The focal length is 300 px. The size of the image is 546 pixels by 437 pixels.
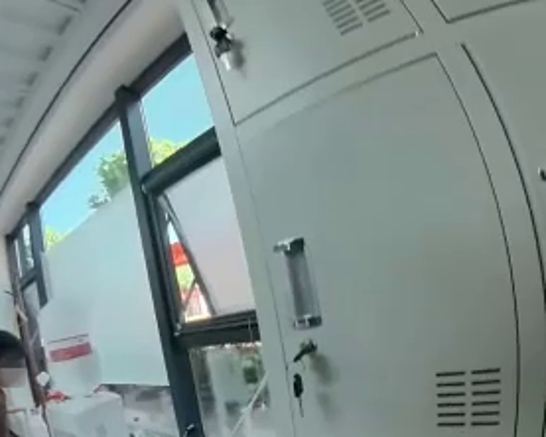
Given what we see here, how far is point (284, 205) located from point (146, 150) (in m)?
1.554

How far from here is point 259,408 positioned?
47.41 inches

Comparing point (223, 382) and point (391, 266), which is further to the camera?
point (223, 382)

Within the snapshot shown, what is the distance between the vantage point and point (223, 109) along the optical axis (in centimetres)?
46.1

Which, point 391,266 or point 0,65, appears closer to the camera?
point 391,266

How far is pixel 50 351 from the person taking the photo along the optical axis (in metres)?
1.020

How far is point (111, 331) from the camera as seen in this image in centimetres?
171.7

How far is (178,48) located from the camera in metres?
1.647

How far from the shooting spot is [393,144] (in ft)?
1.154

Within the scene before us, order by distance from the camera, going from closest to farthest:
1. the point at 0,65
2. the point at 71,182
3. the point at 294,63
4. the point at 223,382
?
the point at 294,63
the point at 223,382
the point at 0,65
the point at 71,182

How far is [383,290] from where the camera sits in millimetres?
336

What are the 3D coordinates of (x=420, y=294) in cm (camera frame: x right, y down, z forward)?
(16.1, 7.2, 31.9)

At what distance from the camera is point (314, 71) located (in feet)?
1.317

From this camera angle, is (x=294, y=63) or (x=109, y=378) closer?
(x=294, y=63)

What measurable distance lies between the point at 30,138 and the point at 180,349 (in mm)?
2058

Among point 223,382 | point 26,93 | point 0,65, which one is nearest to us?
point 223,382

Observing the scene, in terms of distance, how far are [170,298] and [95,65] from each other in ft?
4.684

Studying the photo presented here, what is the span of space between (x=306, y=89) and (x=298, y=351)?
1.095ft

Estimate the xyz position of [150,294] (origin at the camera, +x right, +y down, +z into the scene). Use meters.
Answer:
(-0.682, 0.415, 1.554)

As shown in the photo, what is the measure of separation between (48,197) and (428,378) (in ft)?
10.493

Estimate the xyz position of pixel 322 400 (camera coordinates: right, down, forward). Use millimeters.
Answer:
(75, 223, 343)

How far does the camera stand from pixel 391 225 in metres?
0.343

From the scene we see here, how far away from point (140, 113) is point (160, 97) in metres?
0.174
